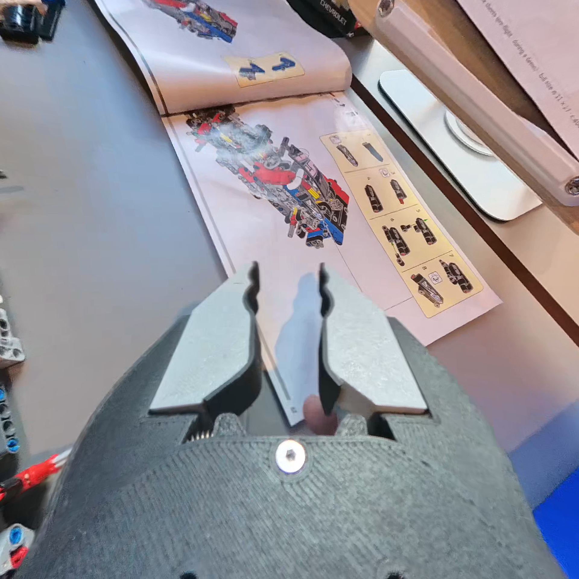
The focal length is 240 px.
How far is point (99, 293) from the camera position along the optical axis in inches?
5.61

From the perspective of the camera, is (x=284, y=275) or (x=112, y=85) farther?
(x=112, y=85)

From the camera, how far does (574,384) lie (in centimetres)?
19.4

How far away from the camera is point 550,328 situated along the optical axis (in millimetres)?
210

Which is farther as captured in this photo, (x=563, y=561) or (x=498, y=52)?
(x=498, y=52)

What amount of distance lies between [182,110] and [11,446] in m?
0.234

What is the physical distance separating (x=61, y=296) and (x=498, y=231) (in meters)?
0.357

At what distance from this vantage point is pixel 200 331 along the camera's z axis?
86 mm

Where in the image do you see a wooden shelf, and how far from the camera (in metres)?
[481, 64], 0.178 metres

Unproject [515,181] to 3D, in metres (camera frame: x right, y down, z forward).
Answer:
(0.252, -0.120, 0.271)

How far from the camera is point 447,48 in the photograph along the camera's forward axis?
0.600 feet

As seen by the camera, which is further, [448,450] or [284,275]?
[284,275]

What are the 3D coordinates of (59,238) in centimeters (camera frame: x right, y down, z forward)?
(-14.1, -3.1, 14.8)

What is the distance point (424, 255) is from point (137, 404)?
0.216 m

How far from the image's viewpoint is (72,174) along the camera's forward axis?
16.5 cm

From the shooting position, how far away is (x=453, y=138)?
0.905ft

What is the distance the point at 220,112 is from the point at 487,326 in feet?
0.940

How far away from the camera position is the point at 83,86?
0.192 metres
